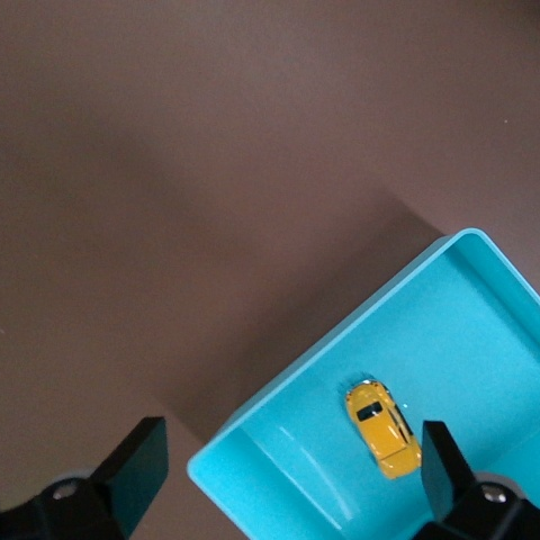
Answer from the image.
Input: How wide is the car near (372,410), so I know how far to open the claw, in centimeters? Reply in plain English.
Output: From the image, the width of the car near (372,410) is estimated at 4.6 centimeters.
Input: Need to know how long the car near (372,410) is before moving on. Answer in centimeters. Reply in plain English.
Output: At full length, the car near (372,410) measures close to 10.1 centimeters.
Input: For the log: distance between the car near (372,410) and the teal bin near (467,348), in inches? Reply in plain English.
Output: Between the car near (372,410) and the teal bin near (467,348), the distance is 4.5 inches.
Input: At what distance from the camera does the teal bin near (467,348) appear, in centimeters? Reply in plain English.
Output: The teal bin near (467,348) appears at a camera distance of 44.1 centimeters.
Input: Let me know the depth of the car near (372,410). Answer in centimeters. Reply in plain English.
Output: The estimated depth of the car near (372,410) from the camera is 42.7 centimeters.
